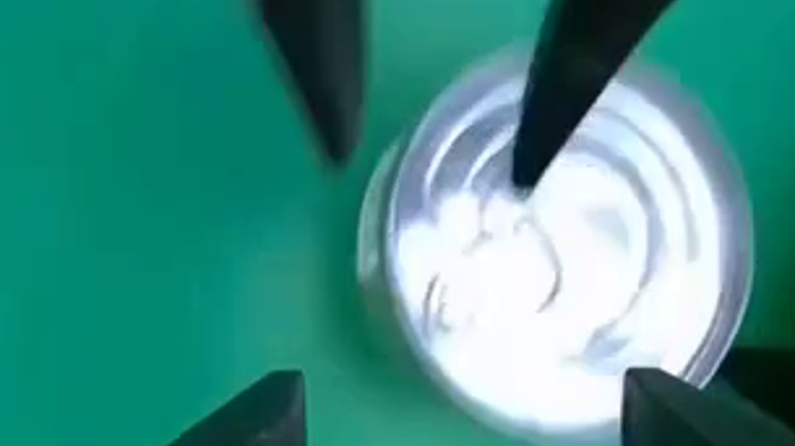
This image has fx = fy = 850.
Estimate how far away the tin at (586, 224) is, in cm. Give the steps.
Actual size ≈ 7.6 cm
Edge pixels: (433, 378), (700, 111)
Size in pixels = sqrt((700 - 433)^2 + (378 - 111)^2) = 378 px
Distance from the camera = focal length * actual size / size in pixels = 850 * 7.6 / 378 = 17.1 cm
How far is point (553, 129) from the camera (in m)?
0.130
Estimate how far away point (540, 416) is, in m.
0.164
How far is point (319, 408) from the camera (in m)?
0.196
